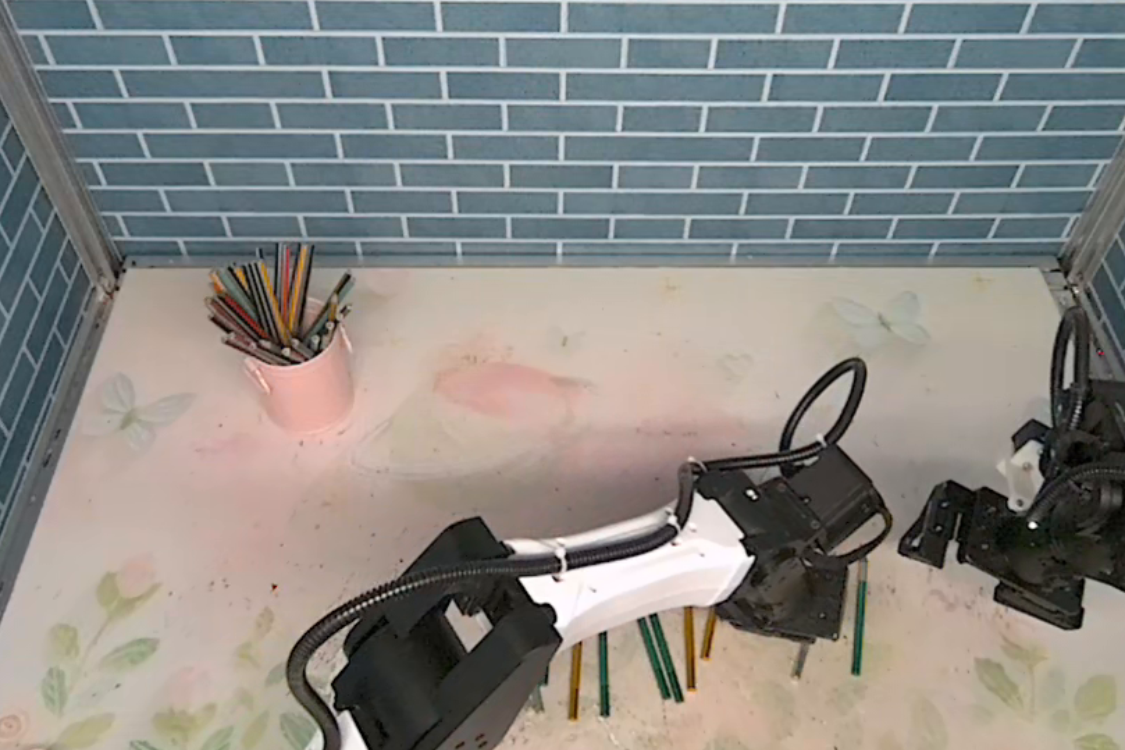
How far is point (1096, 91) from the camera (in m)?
1.095
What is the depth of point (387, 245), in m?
1.261
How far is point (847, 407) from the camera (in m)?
0.782
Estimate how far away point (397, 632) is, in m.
0.579
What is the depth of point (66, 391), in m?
1.172
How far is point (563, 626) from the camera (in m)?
0.561
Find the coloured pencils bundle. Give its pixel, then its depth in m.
(262, 302), 1.000 m
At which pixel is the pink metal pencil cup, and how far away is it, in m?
(313, 394), 1.024 m
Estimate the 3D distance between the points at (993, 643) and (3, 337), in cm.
101.6
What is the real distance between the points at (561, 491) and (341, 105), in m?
0.474
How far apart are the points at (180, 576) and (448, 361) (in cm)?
35.8
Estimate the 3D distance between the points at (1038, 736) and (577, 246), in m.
0.717
